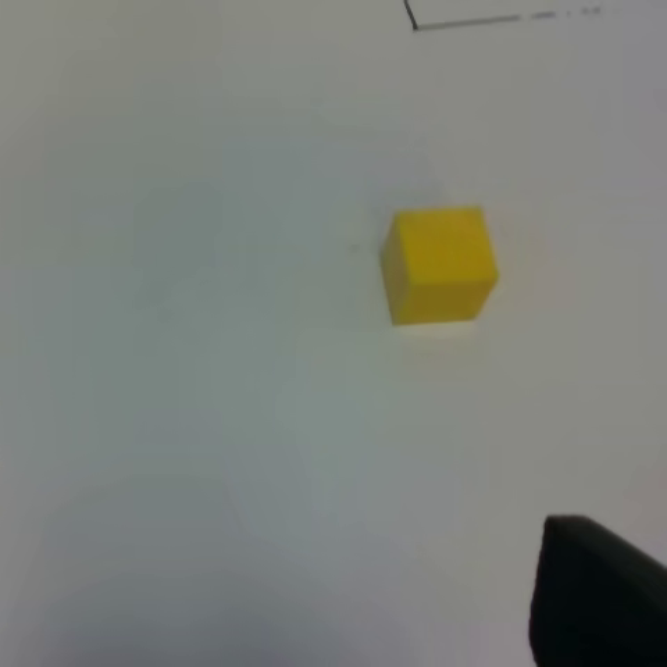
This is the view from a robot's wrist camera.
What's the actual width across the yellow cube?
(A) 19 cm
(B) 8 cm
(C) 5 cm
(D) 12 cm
C
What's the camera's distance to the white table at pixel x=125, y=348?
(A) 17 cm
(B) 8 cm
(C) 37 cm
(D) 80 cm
C
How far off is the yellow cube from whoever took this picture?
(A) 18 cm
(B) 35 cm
B
